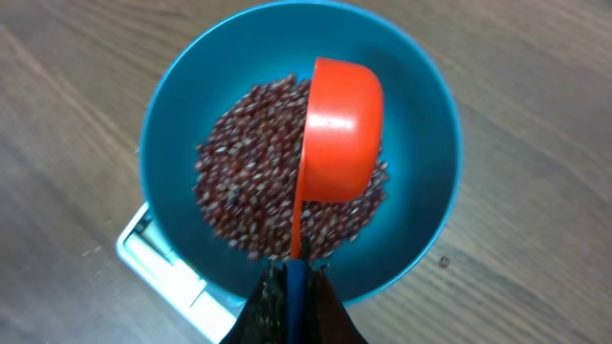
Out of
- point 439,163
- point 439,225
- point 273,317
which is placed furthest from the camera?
point 439,163

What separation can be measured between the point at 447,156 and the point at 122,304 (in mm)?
264

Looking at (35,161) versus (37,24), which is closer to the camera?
(35,161)

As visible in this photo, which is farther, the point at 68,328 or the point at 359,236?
the point at 68,328

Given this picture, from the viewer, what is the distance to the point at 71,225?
0.262 m

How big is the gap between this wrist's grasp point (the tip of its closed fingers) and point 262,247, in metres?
0.107

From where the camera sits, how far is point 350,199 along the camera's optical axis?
13.5 cm

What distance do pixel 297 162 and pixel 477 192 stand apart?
154mm

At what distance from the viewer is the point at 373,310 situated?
0.784ft

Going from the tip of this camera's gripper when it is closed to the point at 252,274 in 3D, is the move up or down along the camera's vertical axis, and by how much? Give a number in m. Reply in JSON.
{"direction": "down", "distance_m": 0.025}

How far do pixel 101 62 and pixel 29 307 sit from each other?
22.0cm

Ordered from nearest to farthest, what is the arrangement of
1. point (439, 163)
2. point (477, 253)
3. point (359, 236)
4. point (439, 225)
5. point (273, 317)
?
point (273, 317), point (439, 225), point (439, 163), point (359, 236), point (477, 253)

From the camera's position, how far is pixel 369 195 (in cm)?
20.9

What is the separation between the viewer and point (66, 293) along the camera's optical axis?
0.252 m

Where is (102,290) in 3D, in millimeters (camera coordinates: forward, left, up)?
(251, 164, -98)

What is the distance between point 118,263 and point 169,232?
0.135 metres

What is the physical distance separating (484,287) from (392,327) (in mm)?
78

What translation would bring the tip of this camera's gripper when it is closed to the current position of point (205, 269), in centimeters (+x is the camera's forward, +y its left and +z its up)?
(6.3, 5.0, -1.6)

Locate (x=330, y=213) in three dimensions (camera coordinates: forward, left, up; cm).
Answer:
(20.5, -1.8, -2.8)

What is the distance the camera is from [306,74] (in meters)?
0.222

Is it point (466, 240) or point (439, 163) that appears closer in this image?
point (439, 163)

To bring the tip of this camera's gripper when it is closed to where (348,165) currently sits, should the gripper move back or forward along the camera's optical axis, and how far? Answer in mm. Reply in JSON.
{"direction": "forward", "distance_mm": 26}

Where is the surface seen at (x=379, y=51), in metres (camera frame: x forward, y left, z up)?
(0.183, -0.045, 0.071)

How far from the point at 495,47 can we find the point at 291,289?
299 mm

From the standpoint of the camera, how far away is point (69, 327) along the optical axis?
0.247m

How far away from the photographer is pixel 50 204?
267mm

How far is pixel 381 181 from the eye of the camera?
0.211 metres
